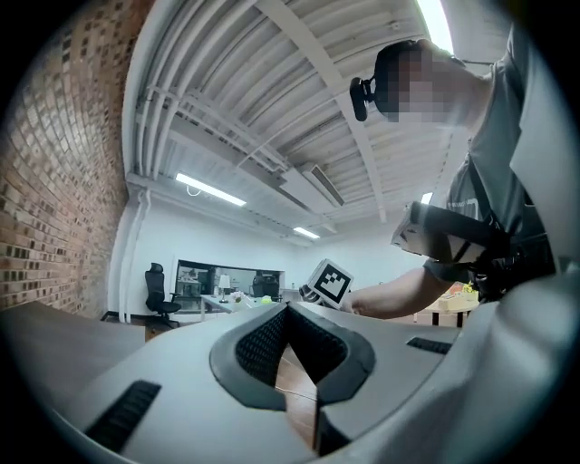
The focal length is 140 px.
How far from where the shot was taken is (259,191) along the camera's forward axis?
2893 mm

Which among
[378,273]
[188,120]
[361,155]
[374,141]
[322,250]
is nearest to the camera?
[188,120]

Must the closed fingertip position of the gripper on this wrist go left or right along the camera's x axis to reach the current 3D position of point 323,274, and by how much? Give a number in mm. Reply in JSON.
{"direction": "right", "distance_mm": 50}

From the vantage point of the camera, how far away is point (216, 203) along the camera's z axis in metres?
2.808

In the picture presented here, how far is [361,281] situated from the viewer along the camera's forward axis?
3568 mm

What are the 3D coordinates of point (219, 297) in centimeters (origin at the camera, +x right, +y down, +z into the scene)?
(-111.9, 109.9, 191.8)

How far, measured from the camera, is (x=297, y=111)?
54.46 inches

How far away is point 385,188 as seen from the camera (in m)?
2.726

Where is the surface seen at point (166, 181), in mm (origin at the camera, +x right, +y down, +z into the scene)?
(-2438, -942, 2078)

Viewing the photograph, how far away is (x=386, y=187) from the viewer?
2695mm

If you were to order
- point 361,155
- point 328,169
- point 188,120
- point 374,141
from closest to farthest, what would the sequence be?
point 188,120, point 374,141, point 361,155, point 328,169

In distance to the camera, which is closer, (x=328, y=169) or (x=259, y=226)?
(x=328, y=169)

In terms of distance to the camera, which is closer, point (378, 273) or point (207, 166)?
point (207, 166)

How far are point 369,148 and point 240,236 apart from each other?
141.36 inches

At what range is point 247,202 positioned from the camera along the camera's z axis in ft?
10.759

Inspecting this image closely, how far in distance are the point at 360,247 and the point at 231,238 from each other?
12.312ft

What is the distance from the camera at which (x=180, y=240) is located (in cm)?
253.9

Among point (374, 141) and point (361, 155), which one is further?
point (361, 155)

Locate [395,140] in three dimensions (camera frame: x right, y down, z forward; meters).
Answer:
(1.656, -1.386, 1.599)

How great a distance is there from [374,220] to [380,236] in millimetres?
522

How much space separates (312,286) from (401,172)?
3238 mm

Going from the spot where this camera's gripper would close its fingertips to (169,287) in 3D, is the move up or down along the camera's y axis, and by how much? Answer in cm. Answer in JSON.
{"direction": "down", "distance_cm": 115.8}

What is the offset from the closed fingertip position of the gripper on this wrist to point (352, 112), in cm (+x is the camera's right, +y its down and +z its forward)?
(69.6, -135.3, 105.8)

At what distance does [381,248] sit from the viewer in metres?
3.546

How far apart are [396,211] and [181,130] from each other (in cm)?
527.3

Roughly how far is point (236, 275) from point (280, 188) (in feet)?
8.569

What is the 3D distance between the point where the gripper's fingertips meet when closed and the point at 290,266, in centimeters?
497.1
